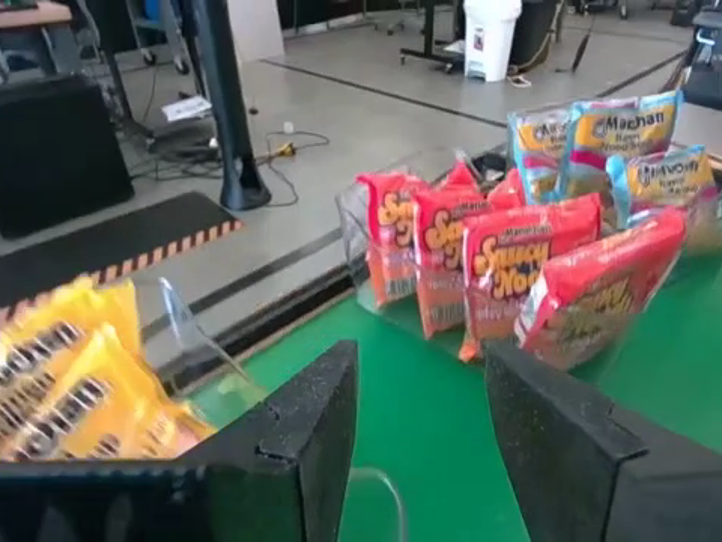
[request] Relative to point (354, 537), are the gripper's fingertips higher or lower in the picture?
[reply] higher
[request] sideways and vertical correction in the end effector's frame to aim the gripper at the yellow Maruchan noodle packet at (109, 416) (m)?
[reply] 0.140 meters left and 0.088 meters down
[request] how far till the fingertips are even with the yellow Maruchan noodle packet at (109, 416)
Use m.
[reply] about 0.099 meters
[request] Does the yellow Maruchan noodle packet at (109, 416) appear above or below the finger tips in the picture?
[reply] below
